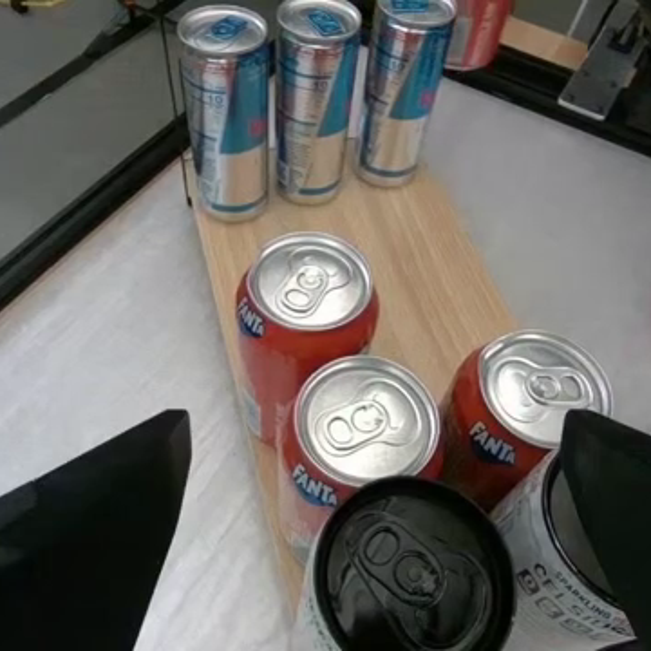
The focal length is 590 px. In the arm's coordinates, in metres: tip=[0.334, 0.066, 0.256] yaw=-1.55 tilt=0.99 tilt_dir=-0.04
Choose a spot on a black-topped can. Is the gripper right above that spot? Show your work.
Black-topped can: at (407, 590)
Going straight down, the gripper lands at: (334, 537)
Offset right in the image ≈ 0.020 m
Offset up in the image ≈ -0.013 m
Image right, in the arm's axes = (cos(yaw), sin(yaw)) = (cos(-1.55), sin(-1.55)) = (0.021, -1.000)
Image up, in the arm's axes = (-sin(yaw), cos(yaw)) = (1.000, 0.021)
Move = offset right * image right + offset up * image up = 0.020 * (0.021, -1.000) + (-0.013) * (1.000, 0.021) = (-0.013, -0.020) m
Target = tip + move = (0.334, 0.066) + (-0.013, -0.020) = (0.321, 0.046) m
Distance to move = sqrt((-0.013)^2 + (-0.020)^2) = 0.024 m
Lined up (within 0.02 m)? 0.024 >= 0.02, so no
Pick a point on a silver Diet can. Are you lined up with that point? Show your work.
Silver Diet can: at (223, 33)
Going straight down, the gripper lands at: (334, 537)
Offset right in the image ≈ -0.057 m
Offset up in the image ≈ 0.288 m
Image right, in the arm's axes = (cos(yaw), sin(yaw)) = (cos(-1.55), sin(-1.55)) = (0.021, -1.000)
Image up, in the arm's axes = (-sin(yaw), cos(yaw)) = (1.000, 0.021)
Move = offset right * image right + offset up * image up = -0.057 * (0.021, -1.000) + 0.288 * (1.000, 0.021) = (0.287, 0.063) m
Target = tip + move = (0.334, 0.066) + (0.287, 0.063) = (0.621, 0.129) m
Distance to move = sqrt(0.287^2 + 0.063^2) = 0.294 m
Lined up (within 0.02 m)? 0.294 >= 0.02, so no
